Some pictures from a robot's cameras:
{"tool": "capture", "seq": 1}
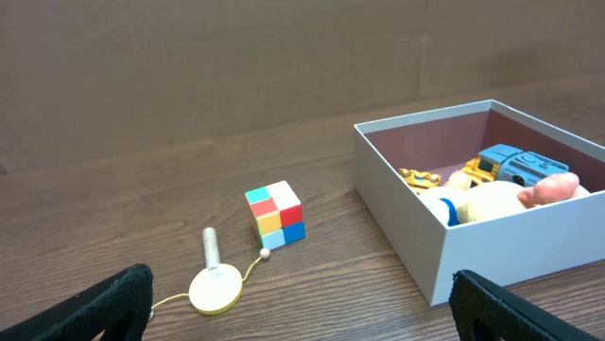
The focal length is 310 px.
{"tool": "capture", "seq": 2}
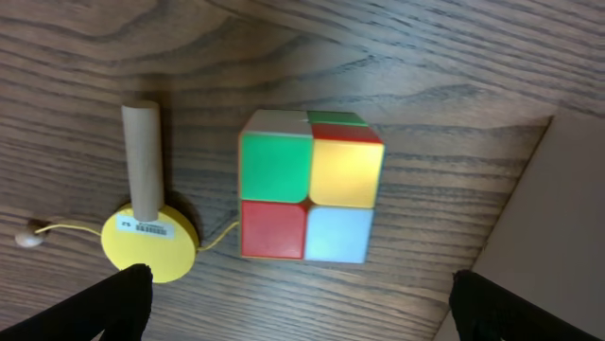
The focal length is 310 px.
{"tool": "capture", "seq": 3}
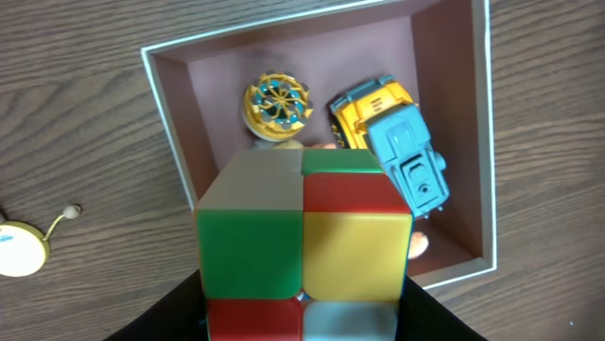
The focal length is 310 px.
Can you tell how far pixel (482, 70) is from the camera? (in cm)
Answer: 18.0
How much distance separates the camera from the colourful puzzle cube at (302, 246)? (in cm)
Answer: 6.7
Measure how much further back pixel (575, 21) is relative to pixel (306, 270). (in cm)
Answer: 19.8
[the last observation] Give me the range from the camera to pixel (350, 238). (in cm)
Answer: 6.7
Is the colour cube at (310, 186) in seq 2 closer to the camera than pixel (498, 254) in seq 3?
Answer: yes
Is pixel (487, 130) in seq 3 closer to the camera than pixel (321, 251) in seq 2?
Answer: no
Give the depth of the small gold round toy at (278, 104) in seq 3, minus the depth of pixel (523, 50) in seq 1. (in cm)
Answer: -42.5
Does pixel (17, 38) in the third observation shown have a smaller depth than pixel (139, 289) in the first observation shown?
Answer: no
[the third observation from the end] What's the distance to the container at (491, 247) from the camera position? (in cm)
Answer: 23.6
